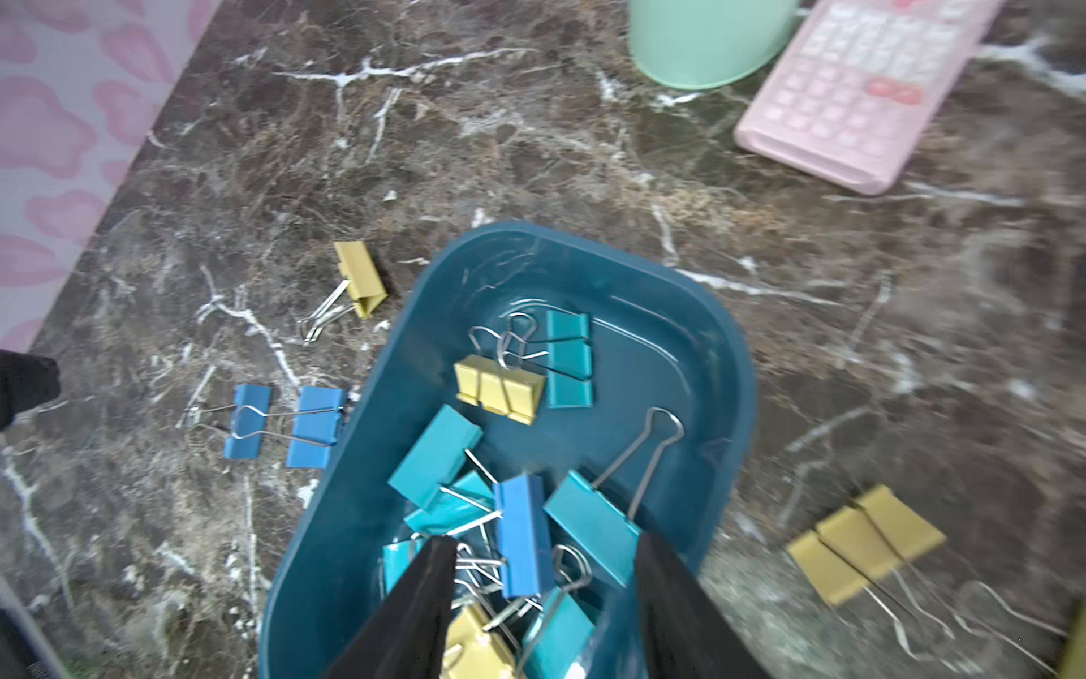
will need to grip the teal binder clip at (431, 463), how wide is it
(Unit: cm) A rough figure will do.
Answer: Somewhere near 3 centimeters.
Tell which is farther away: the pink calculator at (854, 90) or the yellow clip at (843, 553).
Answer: The pink calculator is the more distant one.
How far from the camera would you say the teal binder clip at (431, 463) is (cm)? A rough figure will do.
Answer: 21 centimeters.
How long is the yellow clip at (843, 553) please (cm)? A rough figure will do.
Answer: About 5 centimeters, I think.
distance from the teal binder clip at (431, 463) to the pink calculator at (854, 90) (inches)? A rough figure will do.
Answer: Best guess: 12 inches.
